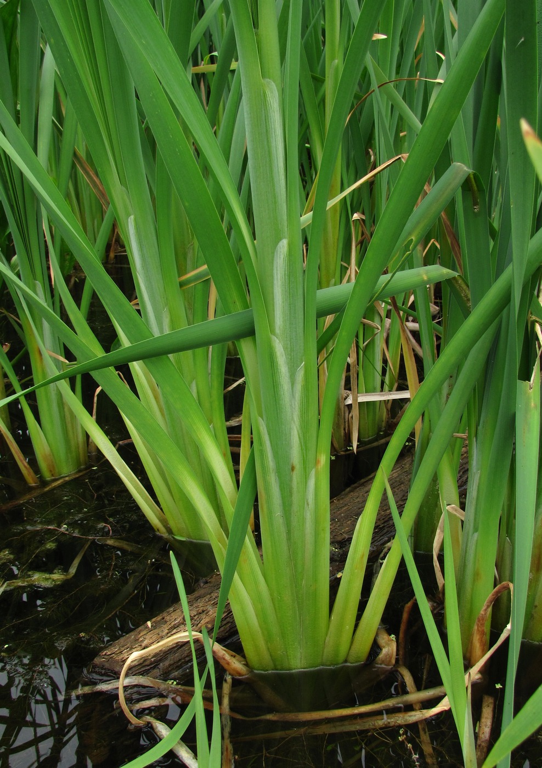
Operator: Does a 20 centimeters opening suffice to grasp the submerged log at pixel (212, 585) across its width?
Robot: Yes
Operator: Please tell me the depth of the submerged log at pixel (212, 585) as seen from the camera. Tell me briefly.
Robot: 105.0 centimeters.
